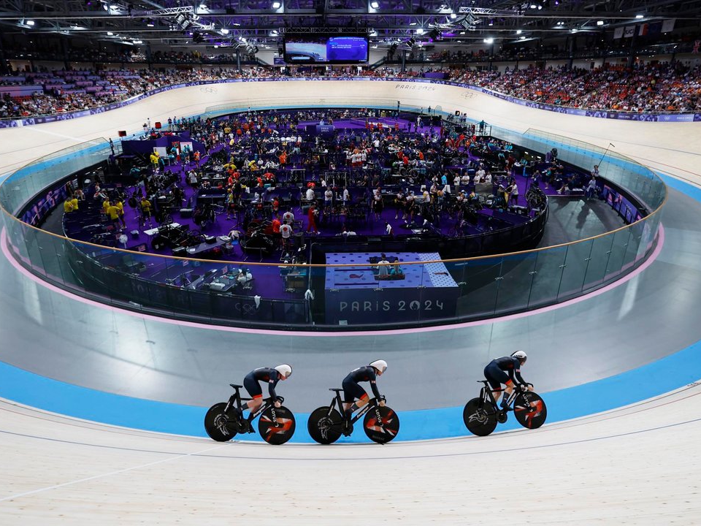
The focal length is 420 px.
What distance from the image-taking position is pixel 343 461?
487 cm

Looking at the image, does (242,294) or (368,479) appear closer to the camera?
(368,479)

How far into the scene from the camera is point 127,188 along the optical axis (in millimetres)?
19012

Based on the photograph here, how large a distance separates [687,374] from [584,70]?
1594 inches

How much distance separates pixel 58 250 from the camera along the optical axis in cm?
933

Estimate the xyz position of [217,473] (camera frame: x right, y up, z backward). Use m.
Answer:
(-1.31, -2.09, -4.21)

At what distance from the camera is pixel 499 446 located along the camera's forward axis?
524cm

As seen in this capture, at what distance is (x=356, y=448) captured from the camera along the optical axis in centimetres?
539

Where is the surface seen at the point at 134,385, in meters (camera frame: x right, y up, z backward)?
(-3.56, -2.01, -6.99)

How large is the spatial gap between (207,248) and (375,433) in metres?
8.89

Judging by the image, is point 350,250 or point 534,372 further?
point 350,250

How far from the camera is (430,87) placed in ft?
159

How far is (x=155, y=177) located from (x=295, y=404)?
15.2 metres

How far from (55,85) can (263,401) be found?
42.5 meters

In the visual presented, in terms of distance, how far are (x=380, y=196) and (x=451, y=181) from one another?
4266 millimetres

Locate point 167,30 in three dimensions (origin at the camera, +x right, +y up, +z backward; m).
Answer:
(-13.79, 17.53, -32.00)

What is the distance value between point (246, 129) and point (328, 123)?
24.1 ft

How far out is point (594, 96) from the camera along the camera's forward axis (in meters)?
32.5

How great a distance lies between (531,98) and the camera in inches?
1522

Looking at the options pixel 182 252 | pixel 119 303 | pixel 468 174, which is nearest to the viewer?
pixel 119 303

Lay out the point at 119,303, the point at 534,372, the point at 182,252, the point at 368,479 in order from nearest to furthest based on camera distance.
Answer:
the point at 368,479 < the point at 534,372 < the point at 119,303 < the point at 182,252

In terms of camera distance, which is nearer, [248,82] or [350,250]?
[350,250]

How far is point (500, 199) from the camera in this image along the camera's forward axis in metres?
16.6
